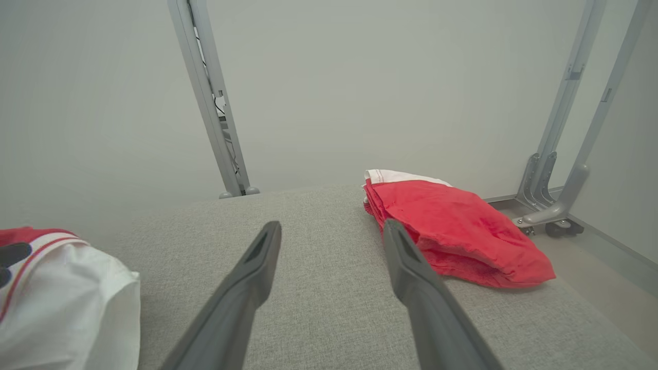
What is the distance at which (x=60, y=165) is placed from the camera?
610mm

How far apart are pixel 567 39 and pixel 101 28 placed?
115.4 cm

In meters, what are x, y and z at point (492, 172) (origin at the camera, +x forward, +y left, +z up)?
(0.866, -0.562, 0.113)

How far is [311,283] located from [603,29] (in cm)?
105.5

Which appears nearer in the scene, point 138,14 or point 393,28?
point 138,14

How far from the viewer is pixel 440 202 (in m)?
0.28

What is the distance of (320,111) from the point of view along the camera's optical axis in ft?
2.19

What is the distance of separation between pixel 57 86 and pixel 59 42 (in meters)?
0.09

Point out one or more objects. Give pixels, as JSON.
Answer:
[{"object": "jersey", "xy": [62, 298]}]

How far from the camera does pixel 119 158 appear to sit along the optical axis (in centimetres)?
63.0

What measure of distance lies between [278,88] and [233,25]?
0.511 ft

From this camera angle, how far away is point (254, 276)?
0.08 m

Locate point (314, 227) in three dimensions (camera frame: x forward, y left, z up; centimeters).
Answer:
(32.8, 1.8, -2.8)

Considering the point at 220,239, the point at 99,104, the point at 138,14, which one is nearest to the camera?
the point at 220,239

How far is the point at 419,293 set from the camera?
7.3cm

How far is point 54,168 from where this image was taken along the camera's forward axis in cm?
61.0

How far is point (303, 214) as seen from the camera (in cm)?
36.1

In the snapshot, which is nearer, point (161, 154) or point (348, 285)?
point (348, 285)
